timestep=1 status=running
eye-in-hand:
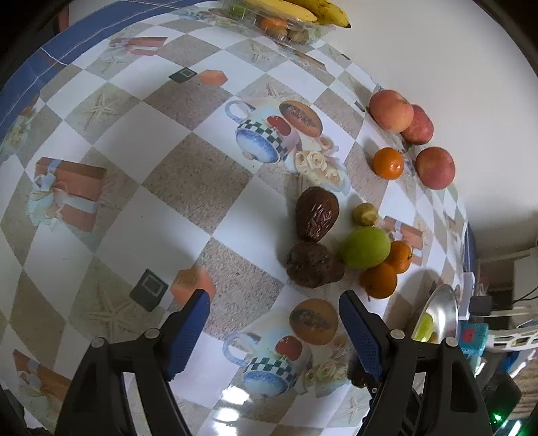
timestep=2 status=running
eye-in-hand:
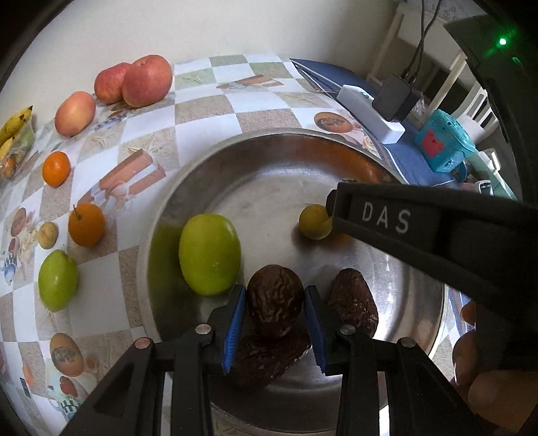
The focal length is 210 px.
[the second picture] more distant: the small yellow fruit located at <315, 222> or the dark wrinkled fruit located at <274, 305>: The small yellow fruit.
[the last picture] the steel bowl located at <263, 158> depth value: 167 mm.
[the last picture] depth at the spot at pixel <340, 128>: 216 mm.
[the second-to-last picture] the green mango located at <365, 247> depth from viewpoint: 161 mm.
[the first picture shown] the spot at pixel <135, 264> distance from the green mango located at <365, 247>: 177 mm.
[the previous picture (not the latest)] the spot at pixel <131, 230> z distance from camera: 120 mm.
